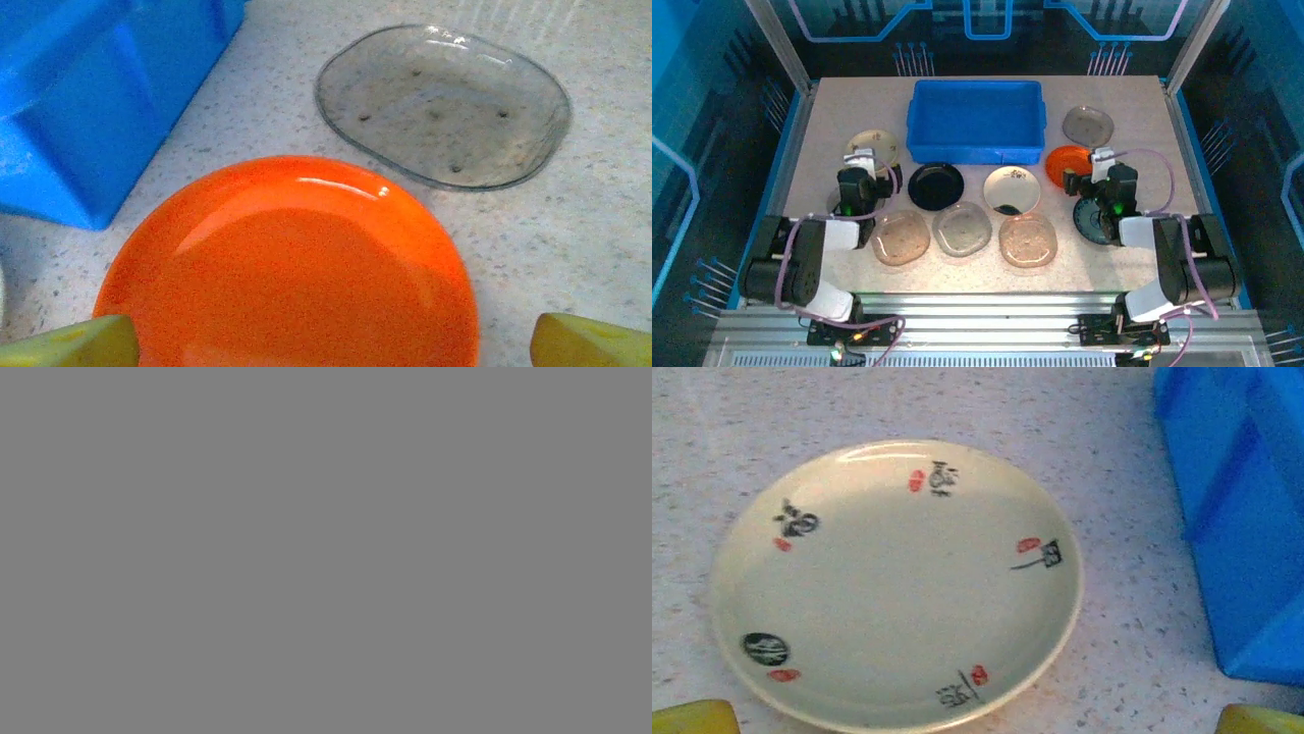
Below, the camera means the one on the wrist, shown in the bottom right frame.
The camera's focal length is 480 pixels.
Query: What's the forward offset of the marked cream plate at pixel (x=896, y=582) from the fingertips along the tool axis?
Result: ~0.113 m.
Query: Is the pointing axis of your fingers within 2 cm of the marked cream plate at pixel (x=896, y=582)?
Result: Nope.
